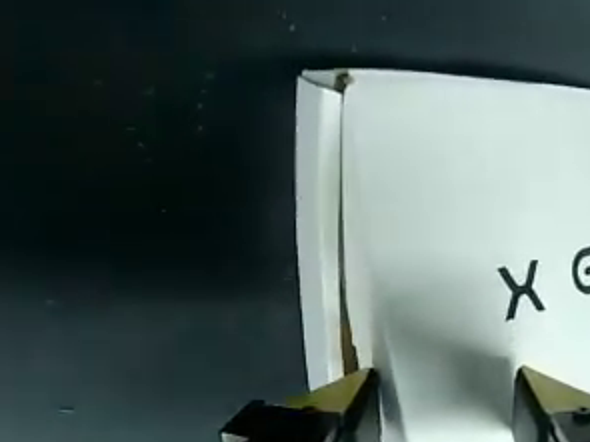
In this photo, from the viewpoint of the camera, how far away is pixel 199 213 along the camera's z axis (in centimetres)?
14.7

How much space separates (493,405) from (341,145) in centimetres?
8.5

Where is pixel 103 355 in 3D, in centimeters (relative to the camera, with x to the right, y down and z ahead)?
(-8.6, 5.3, 16.0)

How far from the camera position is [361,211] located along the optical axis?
0.349 feet

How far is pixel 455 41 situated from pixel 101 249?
0.491 ft

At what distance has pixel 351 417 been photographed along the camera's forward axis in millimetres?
87

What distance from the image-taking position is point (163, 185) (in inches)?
5.52

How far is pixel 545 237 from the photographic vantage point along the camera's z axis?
0.371ft

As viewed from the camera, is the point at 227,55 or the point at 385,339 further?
the point at 227,55

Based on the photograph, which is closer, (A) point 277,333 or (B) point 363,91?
(B) point 363,91

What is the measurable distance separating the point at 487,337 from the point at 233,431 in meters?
0.071

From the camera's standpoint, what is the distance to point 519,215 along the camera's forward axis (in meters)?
0.109

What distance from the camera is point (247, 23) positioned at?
12.4cm

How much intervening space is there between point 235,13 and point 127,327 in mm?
120

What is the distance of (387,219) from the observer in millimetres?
105

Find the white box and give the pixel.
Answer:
[531, 193]

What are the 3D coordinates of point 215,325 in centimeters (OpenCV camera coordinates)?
(-3.4, 4.0, 16.5)
